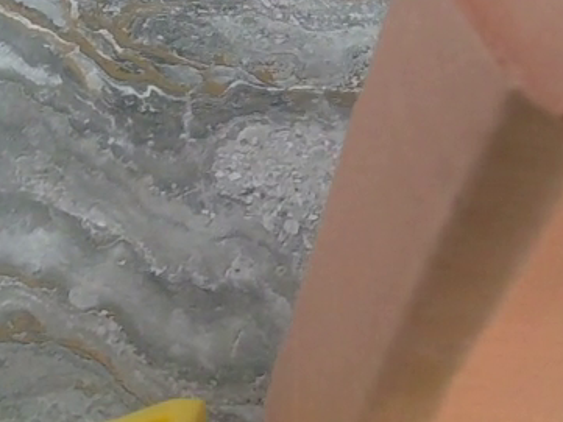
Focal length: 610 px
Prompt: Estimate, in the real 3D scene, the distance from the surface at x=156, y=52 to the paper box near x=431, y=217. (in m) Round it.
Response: 0.13 m

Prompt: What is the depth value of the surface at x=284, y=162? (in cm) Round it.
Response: 16 cm

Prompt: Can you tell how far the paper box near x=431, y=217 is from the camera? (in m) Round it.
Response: 0.05 m

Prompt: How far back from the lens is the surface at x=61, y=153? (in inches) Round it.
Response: 6 in

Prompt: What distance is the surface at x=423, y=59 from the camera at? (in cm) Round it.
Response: 6 cm

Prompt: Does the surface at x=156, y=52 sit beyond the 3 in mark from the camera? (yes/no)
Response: Yes

